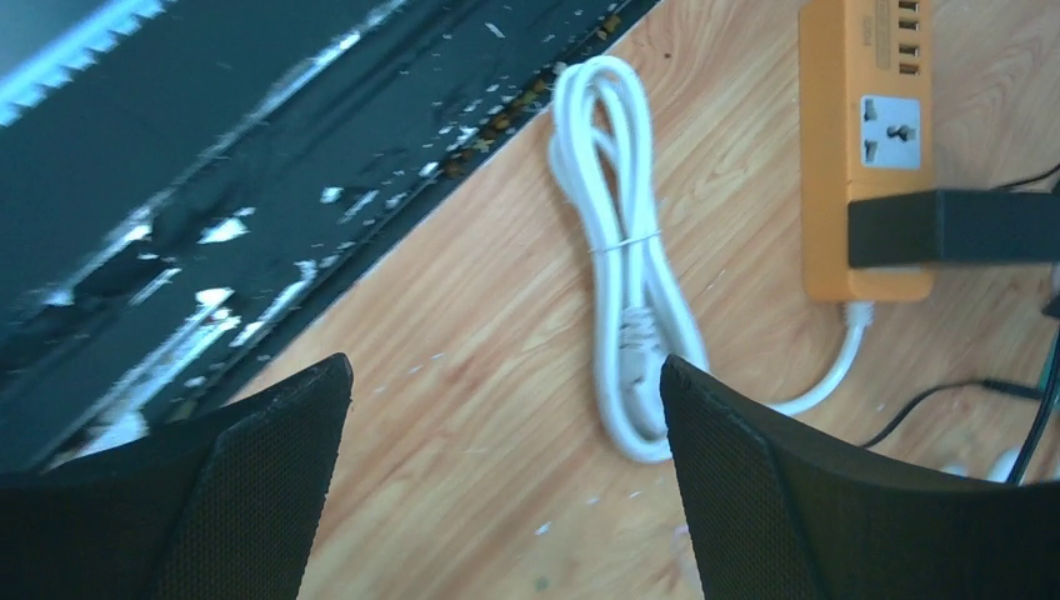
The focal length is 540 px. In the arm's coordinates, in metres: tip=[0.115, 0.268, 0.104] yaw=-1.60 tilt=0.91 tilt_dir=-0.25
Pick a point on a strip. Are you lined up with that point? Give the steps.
Strip: at (865, 138)
Spot straight below the gripper: (455, 342)
Error right in the image ≈ 0.188 m
Error up in the image ≈ 0.097 m
Image right, in the arm's axes = (cos(yaw), sin(yaw)) = (cos(-1.60), sin(-1.60)) = (-0.029, -1.000)
Image up, in the arm's axes = (-sin(yaw), cos(yaw)) = (1.000, -0.029)
Move = error right × image right + error up × image up = 0.188 × (-0.029, -1.000) + 0.097 × (1.000, -0.029) = (0.092, -0.191) m
New position = tip + move = (0.115, 0.268) + (0.092, -0.191) = (0.207, 0.077) m
Length of the move = √(0.092² + (-0.191)²) = 0.212 m
Lined up (within 0.02 m)? 0.212 ≥ 0.02, so no
